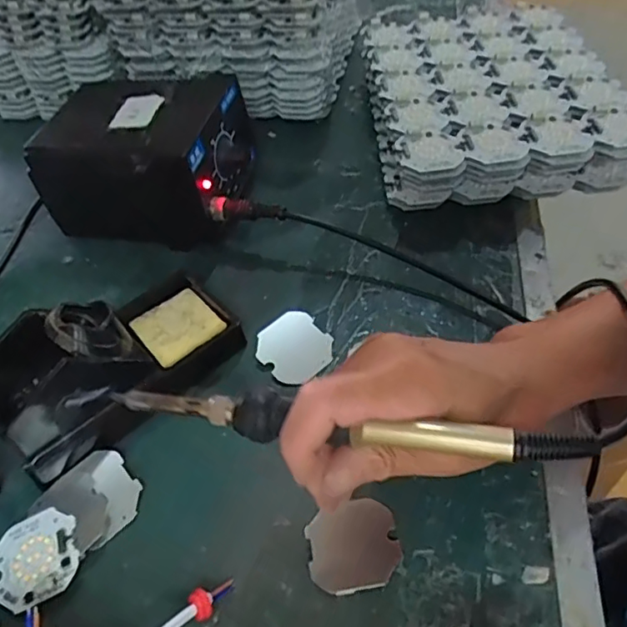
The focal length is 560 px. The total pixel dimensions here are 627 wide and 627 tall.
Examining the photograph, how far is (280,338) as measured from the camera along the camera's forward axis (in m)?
0.379

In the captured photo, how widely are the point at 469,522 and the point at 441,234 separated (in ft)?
0.726

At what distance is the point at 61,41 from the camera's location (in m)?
0.512

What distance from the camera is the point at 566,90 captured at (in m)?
0.452

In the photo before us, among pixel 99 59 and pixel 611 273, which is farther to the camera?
pixel 611 273

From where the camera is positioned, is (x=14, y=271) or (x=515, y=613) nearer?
(x=515, y=613)

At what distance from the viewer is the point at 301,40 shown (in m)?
0.476

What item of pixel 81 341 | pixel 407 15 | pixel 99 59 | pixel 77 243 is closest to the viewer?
pixel 81 341

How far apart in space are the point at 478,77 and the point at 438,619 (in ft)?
1.340

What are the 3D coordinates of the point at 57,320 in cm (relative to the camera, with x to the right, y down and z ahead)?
(-14.1, 0.4, 31.0)

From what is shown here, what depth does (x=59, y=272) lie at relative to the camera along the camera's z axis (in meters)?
0.448

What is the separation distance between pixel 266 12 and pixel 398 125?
14.7 cm

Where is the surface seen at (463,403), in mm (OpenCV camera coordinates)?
(62, 37, 231)

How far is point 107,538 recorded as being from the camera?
0.310 m

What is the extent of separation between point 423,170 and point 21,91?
0.421m

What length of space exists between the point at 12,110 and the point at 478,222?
485 millimetres

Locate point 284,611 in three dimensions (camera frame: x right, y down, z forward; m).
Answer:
(-0.014, 0.149, 0.282)

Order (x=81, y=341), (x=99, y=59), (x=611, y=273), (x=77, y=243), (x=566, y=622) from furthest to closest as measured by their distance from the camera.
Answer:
(x=611, y=273) > (x=99, y=59) > (x=77, y=243) > (x=81, y=341) > (x=566, y=622)

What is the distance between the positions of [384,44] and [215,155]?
8.30 inches

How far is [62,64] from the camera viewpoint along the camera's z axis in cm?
53.4

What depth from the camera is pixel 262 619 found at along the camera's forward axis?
28.1 cm

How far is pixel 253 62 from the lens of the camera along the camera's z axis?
0.505m

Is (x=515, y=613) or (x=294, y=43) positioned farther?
(x=294, y=43)
